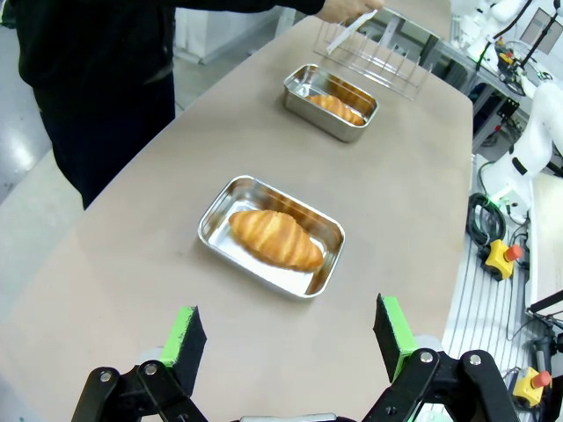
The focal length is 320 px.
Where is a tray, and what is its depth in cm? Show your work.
Pixel: (244, 192)
Edge pixels: (212, 204), (333, 269)
Apparent size = sqrt((333 - 212)^2 + (269 - 204)^2) = 137 px
Actual size: about 19.3 cm
Depth = focal length * actual size / apparent size = 320 * 19.3 / 137 = 45.1 cm
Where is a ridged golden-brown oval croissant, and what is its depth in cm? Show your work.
Pixel: (273, 235)
Edge pixels: (246, 211), (310, 270)
Apparent size = sqrt((310 - 246)^2 + (270 - 211)^2) = 87 px
Actual size: about 12.6 cm
Depth = focal length * actual size / apparent size = 320 * 12.6 / 87 = 46.3 cm
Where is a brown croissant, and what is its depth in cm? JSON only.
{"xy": [329, 103], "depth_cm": 61.4}
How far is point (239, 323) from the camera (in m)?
0.410
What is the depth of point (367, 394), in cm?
39.2
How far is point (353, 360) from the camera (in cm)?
41.4
